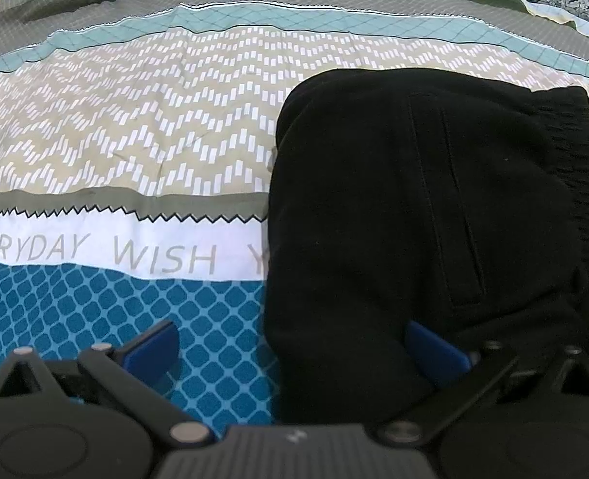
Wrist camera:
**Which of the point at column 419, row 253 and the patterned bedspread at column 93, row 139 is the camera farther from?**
the patterned bedspread at column 93, row 139

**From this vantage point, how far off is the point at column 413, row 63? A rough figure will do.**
~34 centimetres

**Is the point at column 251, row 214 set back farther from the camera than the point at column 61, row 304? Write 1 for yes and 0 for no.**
1

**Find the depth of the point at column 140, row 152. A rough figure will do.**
~24 centimetres

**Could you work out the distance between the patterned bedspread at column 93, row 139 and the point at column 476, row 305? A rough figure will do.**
~28 centimetres

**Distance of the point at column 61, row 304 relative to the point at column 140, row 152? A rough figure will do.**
~12 centimetres

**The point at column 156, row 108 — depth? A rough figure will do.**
~27 centimetres

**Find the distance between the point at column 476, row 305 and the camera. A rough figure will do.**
~14 centimetres

